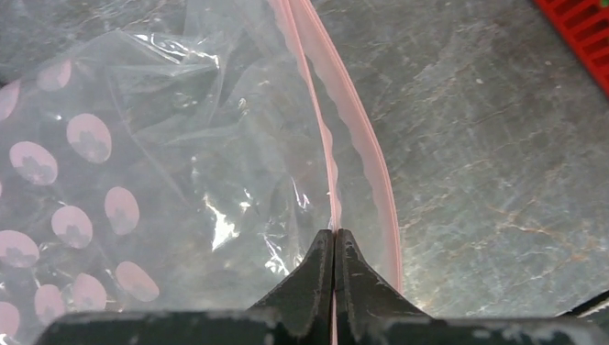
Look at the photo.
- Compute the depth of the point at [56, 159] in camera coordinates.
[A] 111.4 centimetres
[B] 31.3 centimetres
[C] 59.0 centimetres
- B
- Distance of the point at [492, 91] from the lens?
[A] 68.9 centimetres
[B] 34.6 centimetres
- B
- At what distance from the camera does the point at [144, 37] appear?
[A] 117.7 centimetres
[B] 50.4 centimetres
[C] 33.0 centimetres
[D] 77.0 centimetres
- C
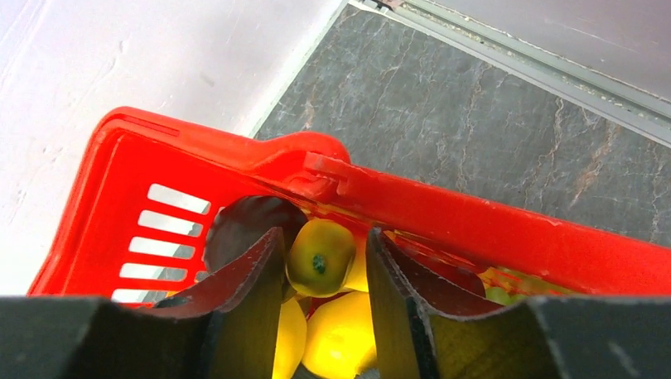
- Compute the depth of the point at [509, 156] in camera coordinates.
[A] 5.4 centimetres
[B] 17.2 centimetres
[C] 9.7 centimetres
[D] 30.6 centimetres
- D
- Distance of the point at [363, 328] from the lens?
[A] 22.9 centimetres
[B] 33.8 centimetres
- A
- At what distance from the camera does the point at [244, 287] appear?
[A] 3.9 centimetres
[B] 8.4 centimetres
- B
